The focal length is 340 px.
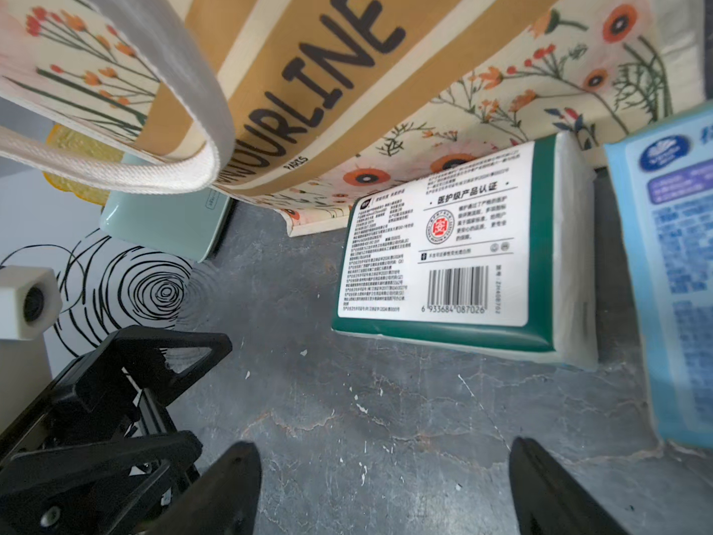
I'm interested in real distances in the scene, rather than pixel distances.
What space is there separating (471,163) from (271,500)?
326mm

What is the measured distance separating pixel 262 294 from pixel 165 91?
310 millimetres

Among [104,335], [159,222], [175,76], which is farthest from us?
[104,335]

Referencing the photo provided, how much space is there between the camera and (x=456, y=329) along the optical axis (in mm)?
149

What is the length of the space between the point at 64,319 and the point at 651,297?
0.853 metres

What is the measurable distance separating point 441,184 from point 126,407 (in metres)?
0.277

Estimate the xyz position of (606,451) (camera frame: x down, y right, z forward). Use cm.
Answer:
(7.7, 11.2, 14.2)

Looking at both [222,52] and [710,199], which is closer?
[710,199]

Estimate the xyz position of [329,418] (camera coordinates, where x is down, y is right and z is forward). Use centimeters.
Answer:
(11.9, -2.1, 28.8)

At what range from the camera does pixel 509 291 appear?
0.133 m

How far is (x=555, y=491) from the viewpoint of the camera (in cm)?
6.9

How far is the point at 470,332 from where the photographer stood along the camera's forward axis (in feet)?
0.470

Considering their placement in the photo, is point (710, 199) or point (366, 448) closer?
point (710, 199)

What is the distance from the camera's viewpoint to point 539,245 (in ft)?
0.421

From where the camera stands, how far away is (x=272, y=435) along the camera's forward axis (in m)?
0.347

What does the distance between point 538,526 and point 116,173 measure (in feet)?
0.828

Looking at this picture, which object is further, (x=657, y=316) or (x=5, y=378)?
(x=5, y=378)

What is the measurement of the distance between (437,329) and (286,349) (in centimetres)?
24.6

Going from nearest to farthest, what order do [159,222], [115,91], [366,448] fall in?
[115,91]
[366,448]
[159,222]

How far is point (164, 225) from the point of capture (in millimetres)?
558

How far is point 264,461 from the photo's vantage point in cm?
34.7

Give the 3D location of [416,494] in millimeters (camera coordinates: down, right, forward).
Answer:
(132, 38, 209)

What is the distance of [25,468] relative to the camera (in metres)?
0.165
